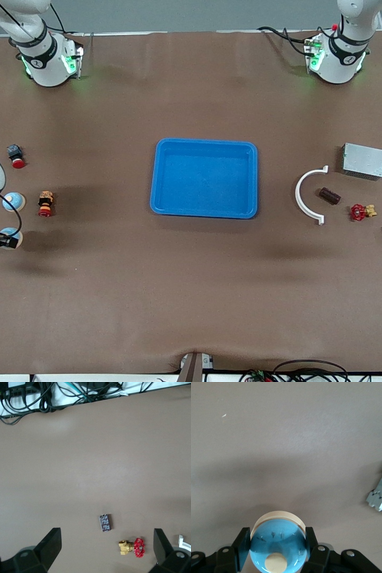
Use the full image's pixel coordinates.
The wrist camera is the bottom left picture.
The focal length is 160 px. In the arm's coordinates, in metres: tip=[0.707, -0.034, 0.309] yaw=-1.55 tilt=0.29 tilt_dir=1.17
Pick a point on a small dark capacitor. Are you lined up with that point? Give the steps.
Small dark capacitor: pixel (105, 522)
Where the gripper would land: (141, 500)
Error right in the image: about -0.108 m
Error up in the image: about -0.065 m
Image right, in the arm's axes = (cos(yaw), sin(yaw)) = (cos(-1.55), sin(-1.55)) = (0.021, -1.000)
Image up, in the arm's axes = (-sin(yaw), cos(yaw)) = (1.000, 0.021)
Move = error right * image right + error up * image up = -0.108 * (0.021, -1.000) + (-0.065) * (1.000, 0.021) = (-0.067, 0.107) m
Target = tip + move = (0.707, -0.034) + (-0.067, 0.107) = (0.640, 0.073) m
Length of the move = sqrt((-0.067)^2 + 0.107^2) = 0.126 m
Lined up (within 0.02 m)? 0.126 >= 0.02, so no
